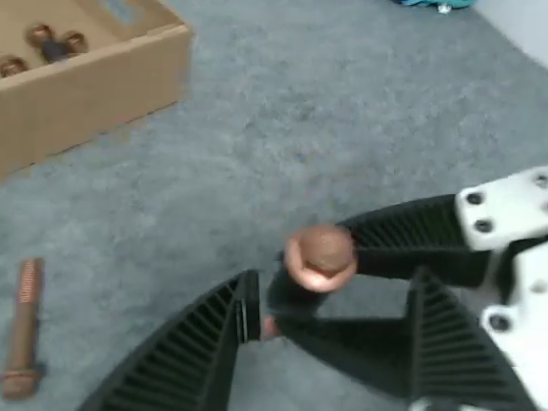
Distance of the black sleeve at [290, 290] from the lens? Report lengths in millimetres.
138
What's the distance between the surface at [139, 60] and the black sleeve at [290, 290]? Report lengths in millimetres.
226
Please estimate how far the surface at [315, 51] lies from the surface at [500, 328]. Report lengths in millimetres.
408
